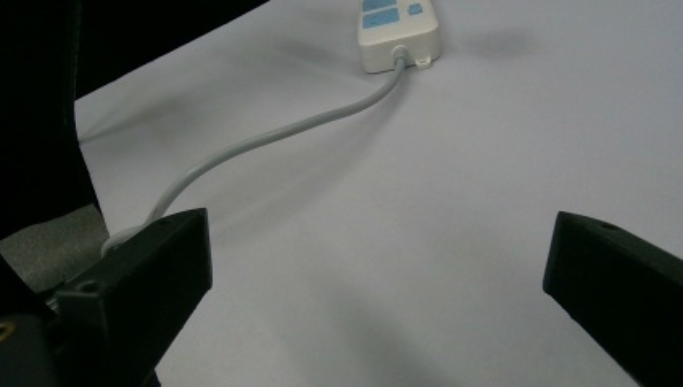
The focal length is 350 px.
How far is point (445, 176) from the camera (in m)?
0.21
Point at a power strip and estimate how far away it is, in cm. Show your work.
Position in the image: (397, 21)
Opposite edges: (358, 36), (438, 36)
Span in the image = 438 - 358 = 80 px
Actual span ≈ 7.0 cm
Distance from the camera = focal length * actual span / span in the image = 350 * 7.0 / 80 = 30.6 cm
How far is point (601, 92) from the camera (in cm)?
22.5
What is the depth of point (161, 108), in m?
0.39
